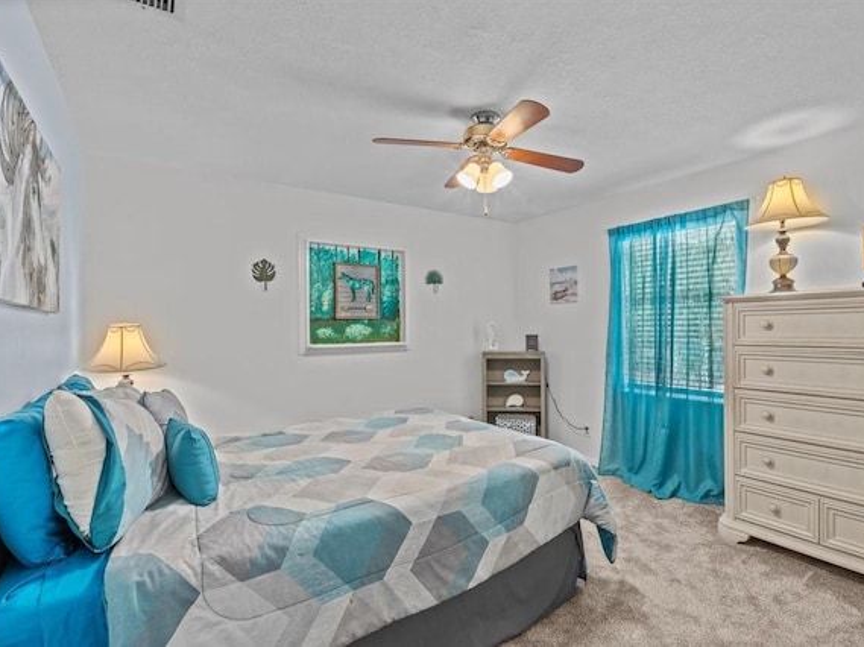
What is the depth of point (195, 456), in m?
1.702
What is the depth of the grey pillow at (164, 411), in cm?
205.9
